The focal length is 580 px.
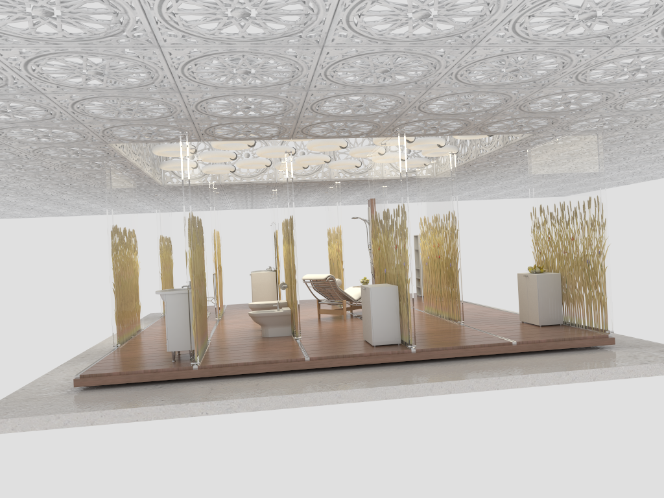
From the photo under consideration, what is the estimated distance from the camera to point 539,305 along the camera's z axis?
315 inches

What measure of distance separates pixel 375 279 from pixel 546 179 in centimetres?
286

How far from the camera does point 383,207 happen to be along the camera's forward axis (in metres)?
7.69

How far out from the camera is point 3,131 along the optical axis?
22.1ft

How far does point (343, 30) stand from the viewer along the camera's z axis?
4.17m

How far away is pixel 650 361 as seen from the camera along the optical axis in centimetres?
621

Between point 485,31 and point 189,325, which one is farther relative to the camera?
point 189,325

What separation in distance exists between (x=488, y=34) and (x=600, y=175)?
3493 mm

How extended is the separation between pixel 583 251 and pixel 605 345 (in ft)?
3.99

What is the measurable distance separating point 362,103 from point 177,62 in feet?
7.57

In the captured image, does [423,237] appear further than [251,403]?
Yes

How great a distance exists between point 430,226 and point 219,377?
475 cm

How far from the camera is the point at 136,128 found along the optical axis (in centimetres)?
701

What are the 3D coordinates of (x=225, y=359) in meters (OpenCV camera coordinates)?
(-1.24, 1.29, 6.70)

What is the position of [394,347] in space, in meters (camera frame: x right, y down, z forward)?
(0.75, 1.19, 6.91)

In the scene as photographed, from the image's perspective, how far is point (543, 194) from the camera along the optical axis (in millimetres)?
8444

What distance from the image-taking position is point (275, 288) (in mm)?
12761

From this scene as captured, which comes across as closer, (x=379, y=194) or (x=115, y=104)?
(x=115, y=104)

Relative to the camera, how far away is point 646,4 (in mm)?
3980

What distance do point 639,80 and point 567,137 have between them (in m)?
1.84

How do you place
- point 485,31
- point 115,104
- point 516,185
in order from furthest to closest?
point 516,185 → point 115,104 → point 485,31

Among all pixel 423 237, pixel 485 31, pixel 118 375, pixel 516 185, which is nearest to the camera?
pixel 485 31

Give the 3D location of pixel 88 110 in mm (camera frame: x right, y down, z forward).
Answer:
(-2540, -1444, 5998)
